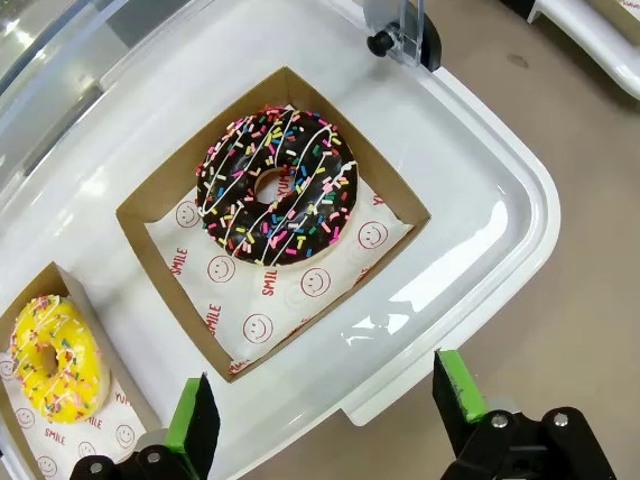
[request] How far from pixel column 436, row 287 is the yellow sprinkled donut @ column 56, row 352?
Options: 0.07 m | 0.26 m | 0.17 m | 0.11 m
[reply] 0.26 m
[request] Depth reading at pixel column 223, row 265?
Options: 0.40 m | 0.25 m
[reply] 0.25 m
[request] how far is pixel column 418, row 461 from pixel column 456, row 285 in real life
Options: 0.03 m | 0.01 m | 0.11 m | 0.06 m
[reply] 0.11 m
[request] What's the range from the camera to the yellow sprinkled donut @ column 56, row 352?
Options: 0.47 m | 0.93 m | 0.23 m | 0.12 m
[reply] 0.23 m
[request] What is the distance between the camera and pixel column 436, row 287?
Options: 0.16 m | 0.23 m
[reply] 0.23 m
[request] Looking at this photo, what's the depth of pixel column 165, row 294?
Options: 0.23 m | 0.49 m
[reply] 0.23 m
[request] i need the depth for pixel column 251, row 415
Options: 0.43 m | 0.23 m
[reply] 0.23 m
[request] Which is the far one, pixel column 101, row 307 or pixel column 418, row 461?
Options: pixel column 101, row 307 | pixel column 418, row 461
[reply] pixel column 101, row 307
